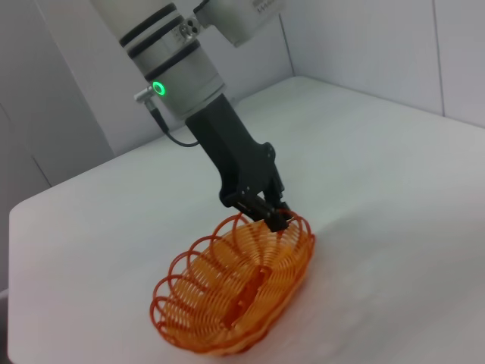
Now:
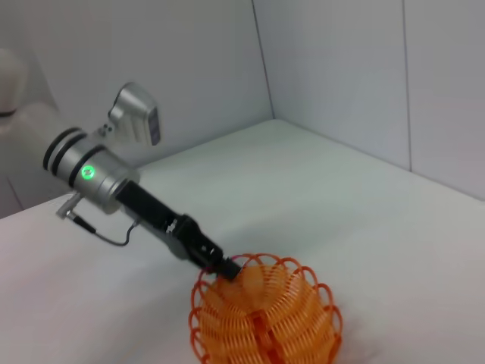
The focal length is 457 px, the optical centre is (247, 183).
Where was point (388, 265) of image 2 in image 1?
[425, 214]
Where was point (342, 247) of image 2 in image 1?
[375, 199]
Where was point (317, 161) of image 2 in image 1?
[343, 115]
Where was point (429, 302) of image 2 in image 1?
[471, 248]
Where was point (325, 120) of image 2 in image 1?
[348, 71]
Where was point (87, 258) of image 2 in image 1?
[120, 228]
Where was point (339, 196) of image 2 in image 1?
[368, 148]
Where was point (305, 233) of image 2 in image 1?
[335, 189]
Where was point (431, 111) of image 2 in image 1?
[463, 50]
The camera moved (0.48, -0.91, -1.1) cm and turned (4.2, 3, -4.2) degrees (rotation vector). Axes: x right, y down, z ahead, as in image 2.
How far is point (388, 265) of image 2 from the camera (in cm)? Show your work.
Same point in image 1: (425, 214)
Lens distortion: small
Corrected for the turn = (425, 214) rotated by (-4.2, -3, 4.2) degrees = (395, 259)
Parallax in x = 395 - 388 = 7 px, too small to triangulate
Depth ≈ 51.6 cm
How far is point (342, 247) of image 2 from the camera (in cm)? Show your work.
Same point in image 1: (375, 199)
Lens distortion: small
Corrected for the turn = (375, 199) rotated by (-4.2, -3, 4.2) degrees = (348, 241)
Parallax in x = 348 - 342 = 6 px, too small to triangulate
Depth ≈ 56.3 cm
